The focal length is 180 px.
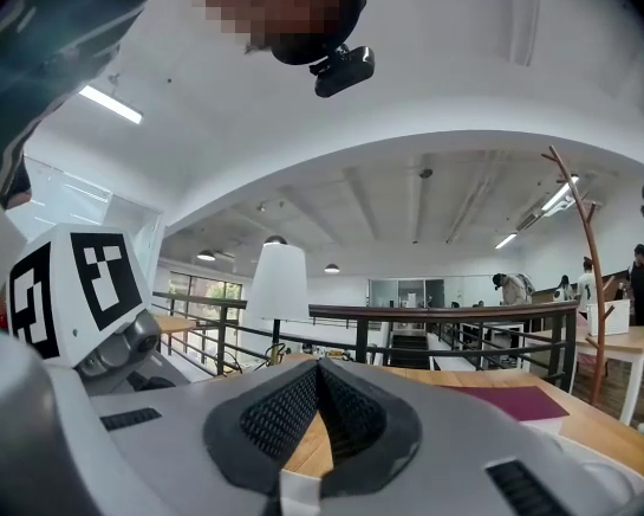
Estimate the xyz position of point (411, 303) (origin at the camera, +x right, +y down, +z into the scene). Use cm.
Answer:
(308.8, 152.8, 563.4)

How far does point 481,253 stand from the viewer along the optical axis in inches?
184.95

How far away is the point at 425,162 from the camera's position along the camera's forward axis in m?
2.644

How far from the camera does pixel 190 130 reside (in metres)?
2.249

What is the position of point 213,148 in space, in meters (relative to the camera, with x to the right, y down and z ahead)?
(-1.797, -1.860, 2.479)

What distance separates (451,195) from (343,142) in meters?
3.336

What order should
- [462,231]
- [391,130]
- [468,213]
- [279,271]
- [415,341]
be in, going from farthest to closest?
[415,341] → [462,231] → [468,213] → [391,130] → [279,271]

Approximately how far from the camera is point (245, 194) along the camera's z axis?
181.6 cm

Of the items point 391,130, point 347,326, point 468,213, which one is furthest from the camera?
point 347,326

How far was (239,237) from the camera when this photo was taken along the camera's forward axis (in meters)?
5.897

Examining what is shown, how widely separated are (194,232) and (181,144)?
11.586ft

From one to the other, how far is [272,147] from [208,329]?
640.2cm

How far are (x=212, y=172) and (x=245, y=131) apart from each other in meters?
0.732

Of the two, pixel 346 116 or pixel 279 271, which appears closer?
pixel 279 271

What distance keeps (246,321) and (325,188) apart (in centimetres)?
583.4

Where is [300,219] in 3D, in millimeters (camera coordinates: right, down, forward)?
(-588, -1073, 4903)

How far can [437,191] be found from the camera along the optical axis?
10.740 ft

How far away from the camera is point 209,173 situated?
7.348 ft

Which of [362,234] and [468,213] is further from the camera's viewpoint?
[362,234]

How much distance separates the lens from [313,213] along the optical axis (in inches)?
176.58

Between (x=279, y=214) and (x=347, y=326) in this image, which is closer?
(x=279, y=214)

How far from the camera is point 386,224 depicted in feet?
16.099

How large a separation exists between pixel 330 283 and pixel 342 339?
2.104 meters
